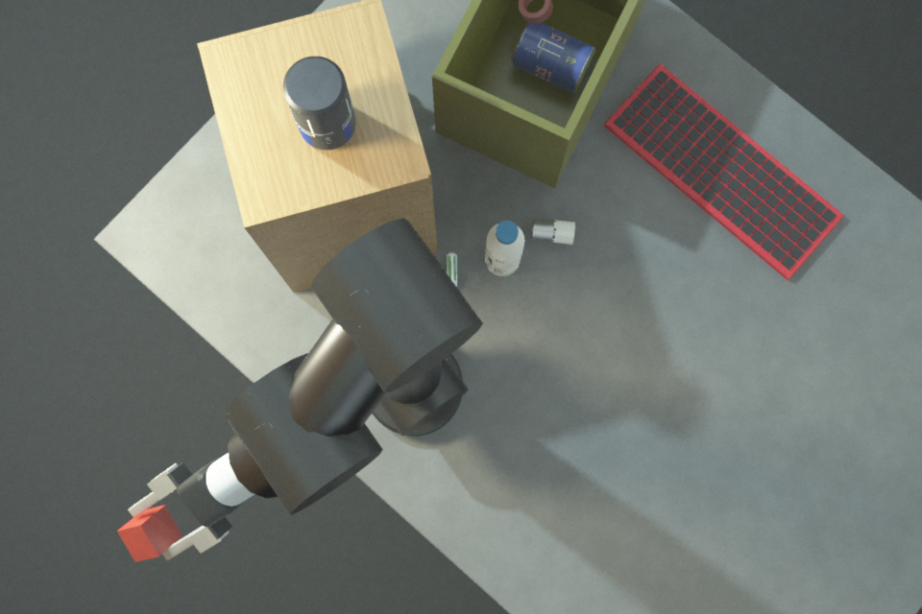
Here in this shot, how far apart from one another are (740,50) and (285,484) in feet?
6.433

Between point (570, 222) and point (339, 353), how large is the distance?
2.330 feet

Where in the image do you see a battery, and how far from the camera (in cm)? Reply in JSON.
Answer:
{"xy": [553, 231], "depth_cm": 162.2}

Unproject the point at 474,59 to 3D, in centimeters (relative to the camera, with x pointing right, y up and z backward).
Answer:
(2.1, 36.7, -164.4)

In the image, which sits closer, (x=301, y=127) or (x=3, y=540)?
(x=301, y=127)

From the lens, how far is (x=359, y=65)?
1.295m

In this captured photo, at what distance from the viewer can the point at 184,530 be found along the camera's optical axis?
2.437m

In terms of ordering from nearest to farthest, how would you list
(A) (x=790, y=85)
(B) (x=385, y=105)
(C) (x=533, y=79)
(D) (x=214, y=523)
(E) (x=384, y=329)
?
(E) (x=384, y=329)
(D) (x=214, y=523)
(B) (x=385, y=105)
(C) (x=533, y=79)
(A) (x=790, y=85)

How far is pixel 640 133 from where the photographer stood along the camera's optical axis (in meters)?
1.666

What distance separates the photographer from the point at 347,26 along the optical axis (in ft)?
4.279

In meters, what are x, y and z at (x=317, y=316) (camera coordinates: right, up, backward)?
(-0.211, -0.013, -1.632)

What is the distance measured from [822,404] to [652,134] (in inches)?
18.42

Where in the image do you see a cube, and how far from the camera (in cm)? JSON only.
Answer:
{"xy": [150, 533], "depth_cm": 123.4}

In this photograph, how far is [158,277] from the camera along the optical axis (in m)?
1.642

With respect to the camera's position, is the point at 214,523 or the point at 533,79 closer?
the point at 214,523

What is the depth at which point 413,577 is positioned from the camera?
242.0cm

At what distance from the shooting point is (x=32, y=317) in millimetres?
2522

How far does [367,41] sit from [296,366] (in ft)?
1.454

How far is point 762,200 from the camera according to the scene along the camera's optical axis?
1.647 m
